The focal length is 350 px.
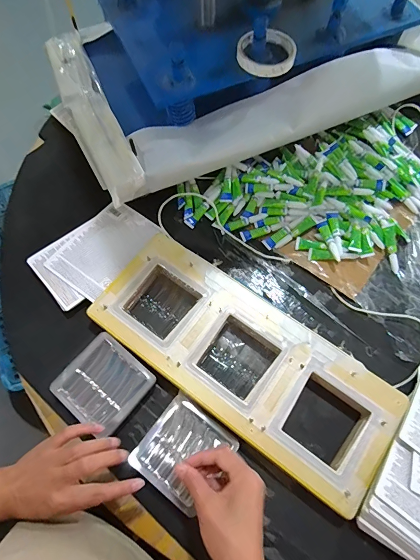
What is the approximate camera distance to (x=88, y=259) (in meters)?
0.56

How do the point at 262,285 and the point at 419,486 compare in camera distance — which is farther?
the point at 262,285

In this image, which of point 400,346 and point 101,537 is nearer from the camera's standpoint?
point 101,537

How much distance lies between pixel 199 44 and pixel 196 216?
25.7cm

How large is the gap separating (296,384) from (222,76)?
467 mm

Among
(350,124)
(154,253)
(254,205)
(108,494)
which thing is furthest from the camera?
(350,124)

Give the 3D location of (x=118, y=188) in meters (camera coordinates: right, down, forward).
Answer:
(-0.144, -0.144, 0.555)

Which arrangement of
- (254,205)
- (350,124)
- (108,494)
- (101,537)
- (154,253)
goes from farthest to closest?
(350,124), (254,205), (154,253), (101,537), (108,494)

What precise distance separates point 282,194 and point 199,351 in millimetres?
300

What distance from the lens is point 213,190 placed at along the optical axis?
2.028ft

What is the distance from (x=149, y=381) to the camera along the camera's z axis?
477 millimetres

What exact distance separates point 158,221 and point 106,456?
0.37 meters

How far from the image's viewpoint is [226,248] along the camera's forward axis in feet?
1.93

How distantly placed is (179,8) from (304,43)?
0.22 metres

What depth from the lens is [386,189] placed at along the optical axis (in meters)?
0.60

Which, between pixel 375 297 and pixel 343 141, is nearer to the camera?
pixel 375 297

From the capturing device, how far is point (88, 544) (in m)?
0.38

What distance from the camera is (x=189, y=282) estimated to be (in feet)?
1.73

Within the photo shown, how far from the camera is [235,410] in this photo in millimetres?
456

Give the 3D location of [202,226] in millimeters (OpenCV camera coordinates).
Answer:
(-12, -92, 605)

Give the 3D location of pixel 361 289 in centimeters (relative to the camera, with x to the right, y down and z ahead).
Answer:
(23.8, 1.4, 55.6)

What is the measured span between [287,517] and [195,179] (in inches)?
20.53

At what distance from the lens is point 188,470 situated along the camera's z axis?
0.37m
